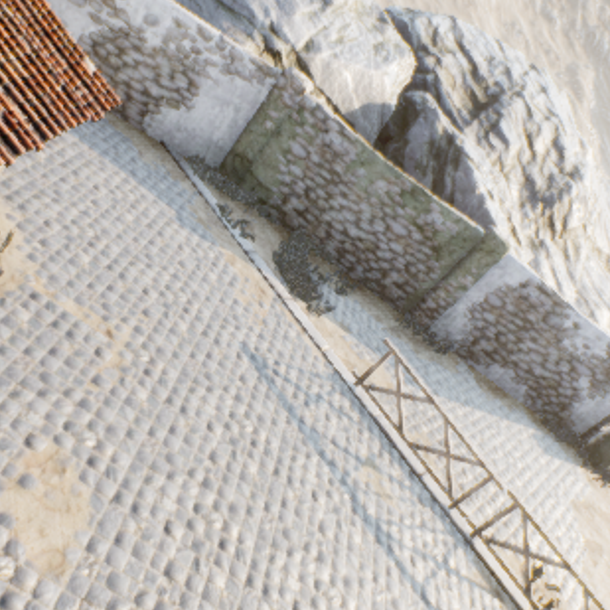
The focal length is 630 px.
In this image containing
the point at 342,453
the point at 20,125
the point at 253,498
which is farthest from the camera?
the point at 342,453

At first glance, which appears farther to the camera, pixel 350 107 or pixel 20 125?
pixel 350 107

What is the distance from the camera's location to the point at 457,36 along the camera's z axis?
24562mm

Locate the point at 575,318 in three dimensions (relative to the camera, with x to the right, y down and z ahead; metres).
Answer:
(6.96, 0.37, 16.71)

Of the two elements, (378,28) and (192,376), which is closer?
(192,376)

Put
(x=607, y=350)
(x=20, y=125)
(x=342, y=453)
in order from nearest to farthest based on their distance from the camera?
(x=20, y=125) → (x=342, y=453) → (x=607, y=350)

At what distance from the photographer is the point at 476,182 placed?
59.5 ft

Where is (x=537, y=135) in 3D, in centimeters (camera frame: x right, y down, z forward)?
(871, -638, 2428)

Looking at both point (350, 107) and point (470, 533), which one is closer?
point (470, 533)

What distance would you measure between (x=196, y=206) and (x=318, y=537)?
8050mm

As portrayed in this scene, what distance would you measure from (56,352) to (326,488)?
15.5ft

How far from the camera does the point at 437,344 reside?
17162 millimetres

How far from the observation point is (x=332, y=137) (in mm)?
15307

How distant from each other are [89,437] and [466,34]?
2307cm

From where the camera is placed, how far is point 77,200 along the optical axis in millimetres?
11577

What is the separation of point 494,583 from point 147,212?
958cm

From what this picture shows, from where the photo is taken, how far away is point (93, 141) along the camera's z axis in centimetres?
1352

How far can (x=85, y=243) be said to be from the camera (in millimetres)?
10796

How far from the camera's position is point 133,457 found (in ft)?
27.0

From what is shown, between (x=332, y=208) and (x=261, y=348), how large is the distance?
5.56 metres

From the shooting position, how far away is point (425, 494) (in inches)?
468

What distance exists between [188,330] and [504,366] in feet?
33.2

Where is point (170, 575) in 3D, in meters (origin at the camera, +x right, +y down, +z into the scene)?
(-1.59, 3.19, 7.35)
